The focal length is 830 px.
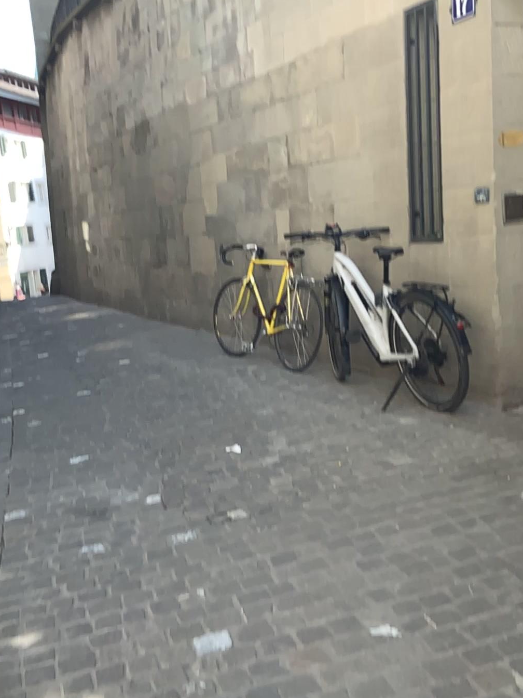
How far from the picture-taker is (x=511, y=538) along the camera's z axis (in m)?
2.98

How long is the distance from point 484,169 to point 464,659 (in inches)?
117

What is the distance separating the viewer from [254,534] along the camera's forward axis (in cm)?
331

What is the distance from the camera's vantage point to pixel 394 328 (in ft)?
16.1

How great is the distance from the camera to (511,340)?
4.66 metres

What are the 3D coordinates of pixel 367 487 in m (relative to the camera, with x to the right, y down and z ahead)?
(0.46, 0.61, 3.67)

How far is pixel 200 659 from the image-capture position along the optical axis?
2.46 meters

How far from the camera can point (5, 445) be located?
501cm

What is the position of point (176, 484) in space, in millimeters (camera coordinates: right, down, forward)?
(-402, 641, 4025)

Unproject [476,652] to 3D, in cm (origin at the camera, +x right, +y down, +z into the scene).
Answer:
(59, 82, 230)

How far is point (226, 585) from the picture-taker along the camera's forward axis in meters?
2.91

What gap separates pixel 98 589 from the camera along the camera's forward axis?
9.85 feet

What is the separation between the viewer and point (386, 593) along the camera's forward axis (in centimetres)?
270

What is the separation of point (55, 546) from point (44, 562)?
14cm
